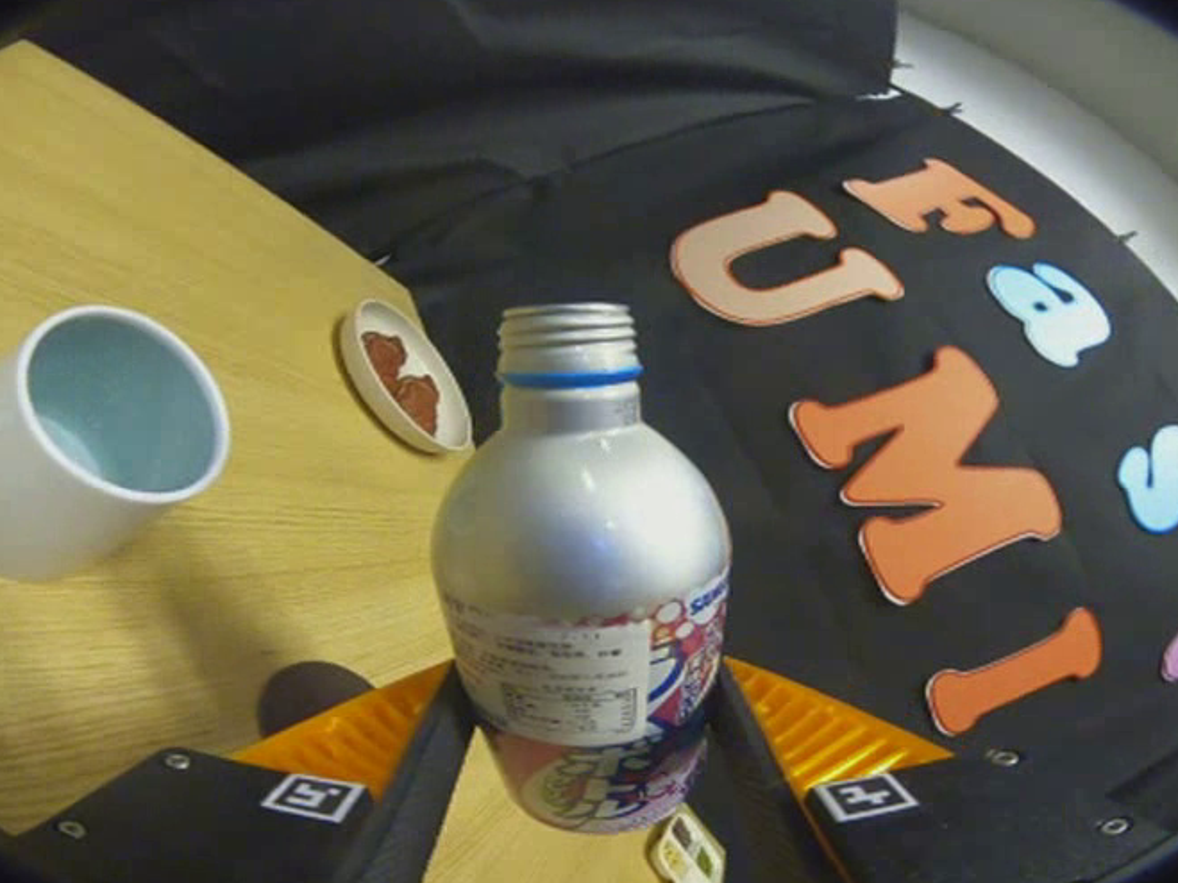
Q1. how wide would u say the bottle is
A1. ~2.3 inches

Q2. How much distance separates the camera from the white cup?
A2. ~7.2 inches

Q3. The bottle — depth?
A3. ~4.0 inches

